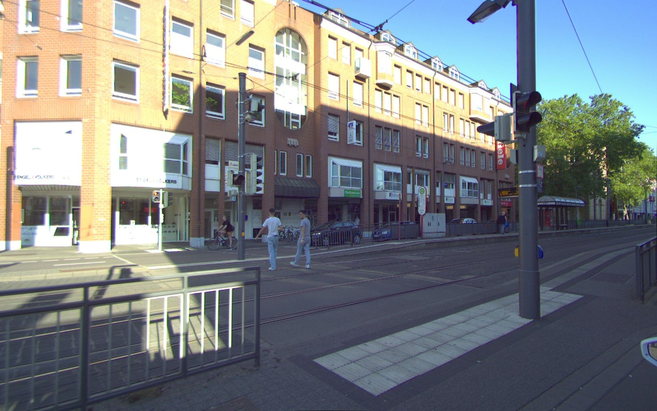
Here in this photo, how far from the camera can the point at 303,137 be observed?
26.8 meters

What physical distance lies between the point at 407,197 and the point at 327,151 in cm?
1088

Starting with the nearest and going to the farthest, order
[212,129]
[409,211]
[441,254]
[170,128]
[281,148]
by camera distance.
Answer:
[441,254], [170,128], [212,129], [281,148], [409,211]

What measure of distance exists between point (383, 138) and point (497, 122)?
2733cm

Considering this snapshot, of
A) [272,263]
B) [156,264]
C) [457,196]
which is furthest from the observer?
[457,196]

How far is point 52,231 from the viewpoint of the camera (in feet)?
67.6

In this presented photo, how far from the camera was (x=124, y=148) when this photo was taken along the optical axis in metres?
22.1

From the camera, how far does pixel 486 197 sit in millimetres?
44217

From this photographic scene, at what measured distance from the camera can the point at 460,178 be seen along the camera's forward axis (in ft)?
130

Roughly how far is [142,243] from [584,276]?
2084 cm

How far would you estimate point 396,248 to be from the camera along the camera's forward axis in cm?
1497

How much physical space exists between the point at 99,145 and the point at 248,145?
8529 millimetres

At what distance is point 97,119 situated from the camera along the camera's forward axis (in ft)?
56.9

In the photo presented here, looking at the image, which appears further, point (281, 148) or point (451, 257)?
point (281, 148)

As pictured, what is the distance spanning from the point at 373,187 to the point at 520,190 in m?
25.6

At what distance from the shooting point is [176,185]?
19.2 metres

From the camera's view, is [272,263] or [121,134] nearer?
[272,263]

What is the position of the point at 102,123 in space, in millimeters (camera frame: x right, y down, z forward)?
(-11852, -4228, 17499)

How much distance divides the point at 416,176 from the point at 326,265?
2937cm

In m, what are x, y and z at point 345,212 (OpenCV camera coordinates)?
(1.35, 0.41, 32.43)

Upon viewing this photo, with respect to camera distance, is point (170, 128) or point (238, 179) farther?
point (170, 128)

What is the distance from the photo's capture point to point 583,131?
5021 cm

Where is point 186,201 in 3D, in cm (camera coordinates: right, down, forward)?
(-995, -43, 2321)
